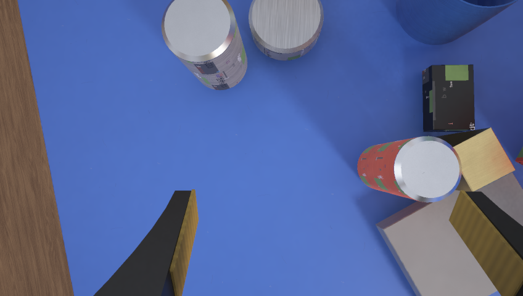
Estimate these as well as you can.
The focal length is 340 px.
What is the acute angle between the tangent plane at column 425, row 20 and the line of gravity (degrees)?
1 deg.

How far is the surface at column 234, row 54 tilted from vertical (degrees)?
0 deg.

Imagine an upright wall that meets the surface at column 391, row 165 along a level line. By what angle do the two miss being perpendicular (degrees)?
89 deg.

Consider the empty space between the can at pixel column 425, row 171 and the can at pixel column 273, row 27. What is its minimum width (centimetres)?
13.4cm.

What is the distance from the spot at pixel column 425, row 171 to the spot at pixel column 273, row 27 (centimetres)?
22.2cm.

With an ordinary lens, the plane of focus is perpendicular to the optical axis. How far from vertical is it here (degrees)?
86 deg.

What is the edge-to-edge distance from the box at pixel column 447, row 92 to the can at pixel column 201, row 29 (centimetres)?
20.9cm.

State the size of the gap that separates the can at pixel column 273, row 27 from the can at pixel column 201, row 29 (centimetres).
1.5cm.

